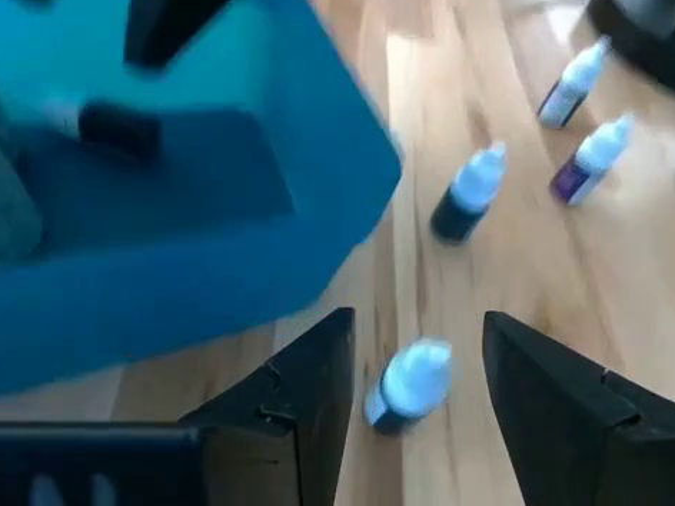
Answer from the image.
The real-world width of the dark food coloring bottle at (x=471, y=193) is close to 16 mm.
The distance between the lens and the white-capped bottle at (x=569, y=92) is 252 mm.
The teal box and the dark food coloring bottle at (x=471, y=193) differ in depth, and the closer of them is the teal box.
